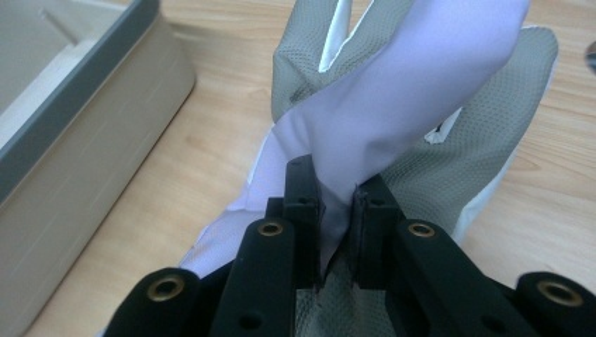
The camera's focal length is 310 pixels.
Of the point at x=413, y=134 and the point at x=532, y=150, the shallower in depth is the point at x=413, y=134.
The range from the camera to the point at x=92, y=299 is 20.0 cm.
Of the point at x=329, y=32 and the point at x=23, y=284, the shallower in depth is the point at x=329, y=32.
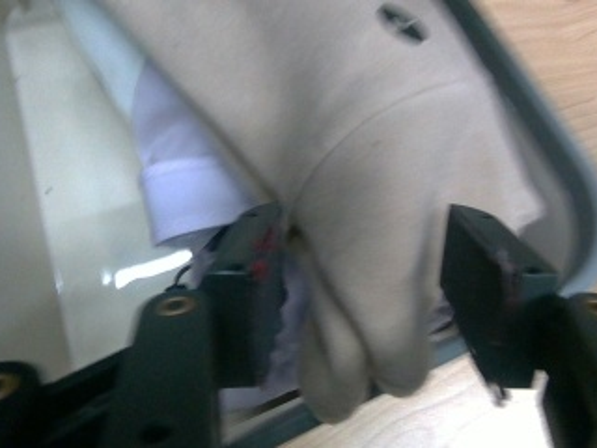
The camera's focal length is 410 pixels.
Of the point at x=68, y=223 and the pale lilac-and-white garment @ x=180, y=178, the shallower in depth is the pale lilac-and-white garment @ x=180, y=178.
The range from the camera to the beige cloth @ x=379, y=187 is 10.7 cm.
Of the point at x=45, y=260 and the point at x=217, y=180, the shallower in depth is the point at x=217, y=180.
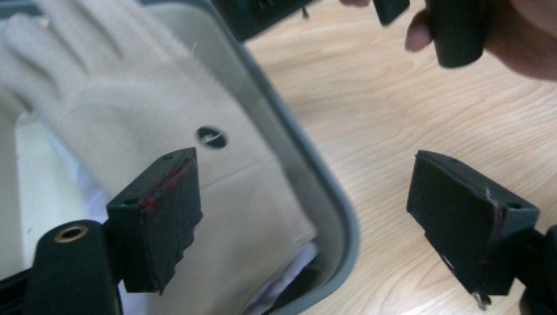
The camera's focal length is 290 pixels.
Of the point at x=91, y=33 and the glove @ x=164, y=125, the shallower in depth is the glove @ x=164, y=125.
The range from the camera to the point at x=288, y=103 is 31.2 cm.
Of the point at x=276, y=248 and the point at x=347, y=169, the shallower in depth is the point at x=276, y=248.
